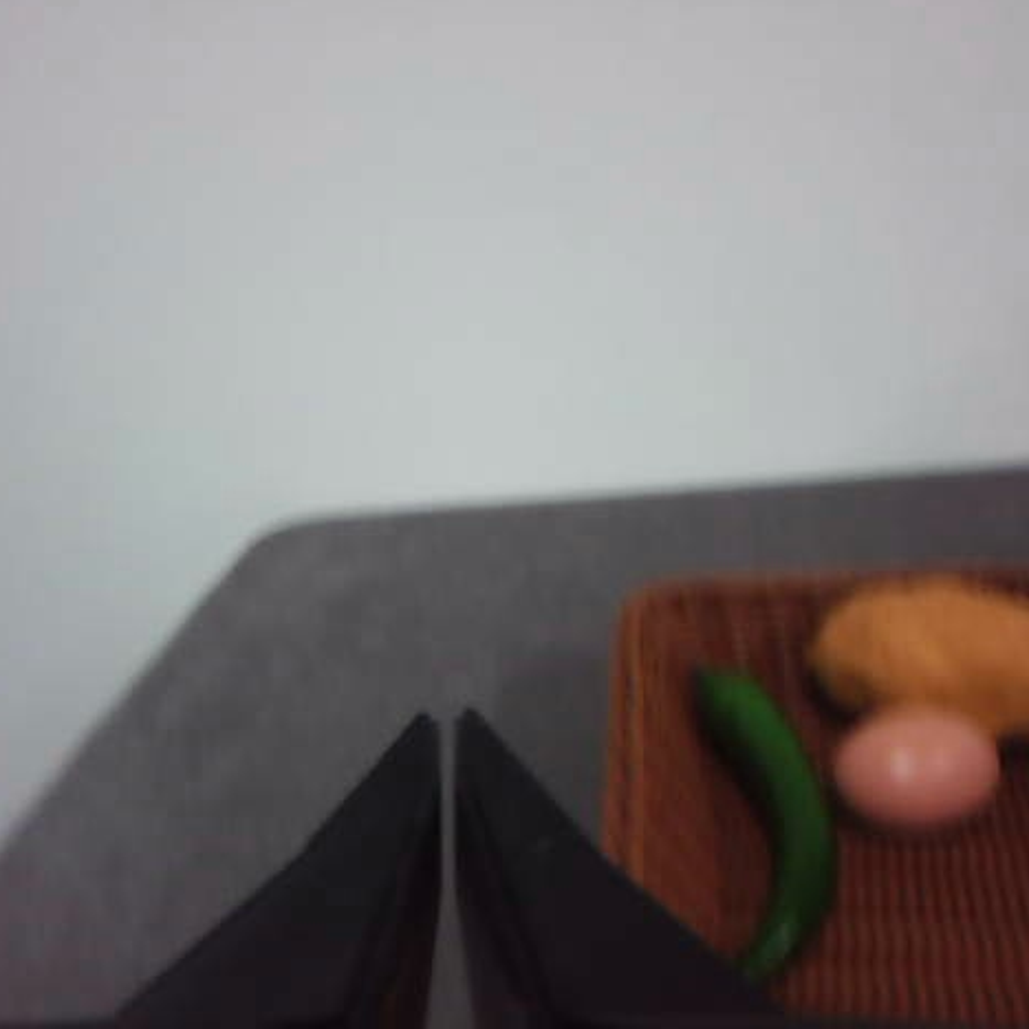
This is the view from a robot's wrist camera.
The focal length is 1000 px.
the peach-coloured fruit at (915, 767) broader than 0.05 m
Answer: no
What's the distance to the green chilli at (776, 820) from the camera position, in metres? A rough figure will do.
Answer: 0.36 m, roughly.
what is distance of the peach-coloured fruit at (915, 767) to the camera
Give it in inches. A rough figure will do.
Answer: Maybe 14 in.
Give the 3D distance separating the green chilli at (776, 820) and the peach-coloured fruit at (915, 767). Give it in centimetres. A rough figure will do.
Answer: About 5 cm apart.
